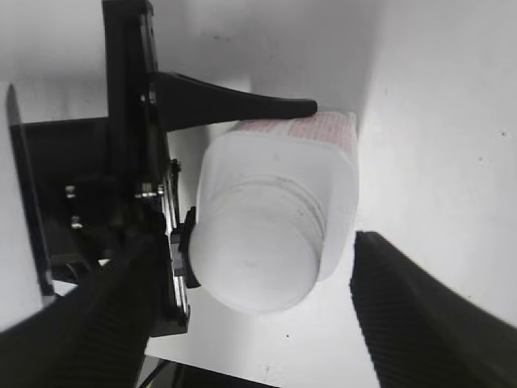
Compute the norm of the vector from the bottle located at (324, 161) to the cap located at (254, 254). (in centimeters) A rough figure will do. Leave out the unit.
4
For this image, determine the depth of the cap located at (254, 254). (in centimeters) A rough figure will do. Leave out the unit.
11
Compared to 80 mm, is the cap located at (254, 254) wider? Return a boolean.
false
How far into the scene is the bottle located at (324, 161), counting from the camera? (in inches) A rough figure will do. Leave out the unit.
5
